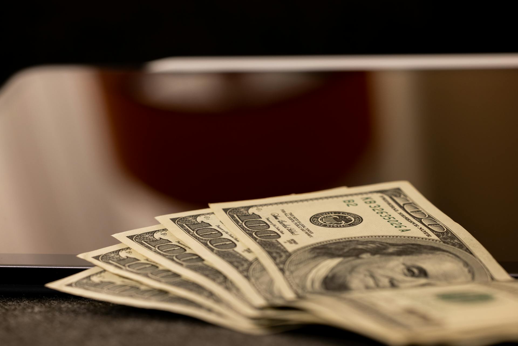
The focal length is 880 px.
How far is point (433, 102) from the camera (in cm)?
40.5
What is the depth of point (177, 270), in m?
0.264
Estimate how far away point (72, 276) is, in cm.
26.7
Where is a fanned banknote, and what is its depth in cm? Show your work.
Location: (357, 241)
Edge pixels: (216, 215), (508, 275)
Apparent size = √((508 - 216)² + (275 - 215)²) = 298 px
Real size ≈ 9.4 cm
Distance = focal length × real size / apparent size = 880 × 9.4 / 298 = 27.8 cm
